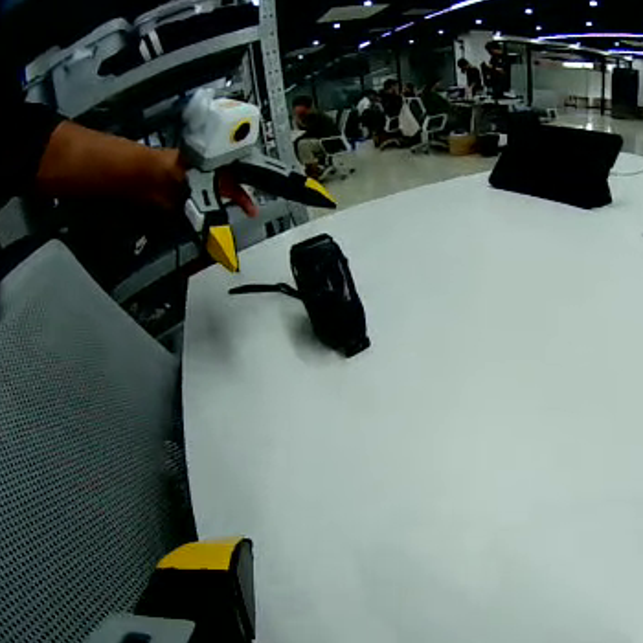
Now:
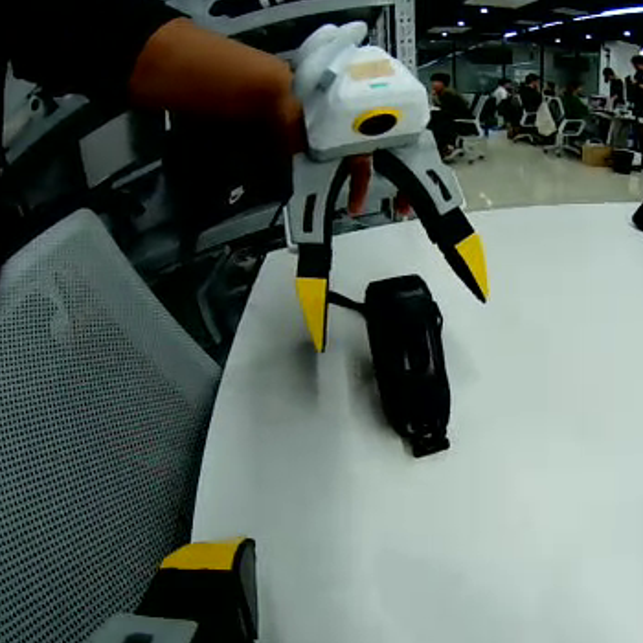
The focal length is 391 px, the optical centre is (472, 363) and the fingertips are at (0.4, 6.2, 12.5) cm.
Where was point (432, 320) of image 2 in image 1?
[340, 255]
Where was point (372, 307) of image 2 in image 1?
[294, 263]
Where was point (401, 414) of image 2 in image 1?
[333, 337]
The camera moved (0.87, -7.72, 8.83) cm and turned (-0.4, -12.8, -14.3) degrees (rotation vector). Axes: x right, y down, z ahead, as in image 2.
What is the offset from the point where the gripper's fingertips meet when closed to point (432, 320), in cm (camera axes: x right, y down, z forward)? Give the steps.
In image 1: (340, 255)
Lens distortion: too large to triangulate
Estimated depth ≈ 23.2 cm
Right of the camera = (x - centre x) × depth / focal length = (432 - 472) × 23.2 / 391 = -2.4 cm
Down from the camera = (y - centre y) × depth / focal length = (320 - 363) × 23.2 / 391 = -2.6 cm
From the fingertips = (right, down, depth) - fingertips = (-2.4, -2.6, 23.2) - (0.4, 6.2, 12.5) = (-2.8, -8.8, 10.7) cm
Between the fingers? no
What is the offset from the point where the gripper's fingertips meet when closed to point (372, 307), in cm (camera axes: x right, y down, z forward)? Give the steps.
In image 1: (294, 263)
Lens distortion: too large to triangulate
Estimated depth ≈ 23.1 cm
Right of the camera ≈ -6.1 cm
Down from the camera ≈ -3.4 cm
From the fingertips = (right, down, depth) - fingertips = (-6.1, -3.4, 23.1) - (0.4, 6.2, 12.5) = (-6.5, -9.6, 10.6) cm
Between the fingers? no
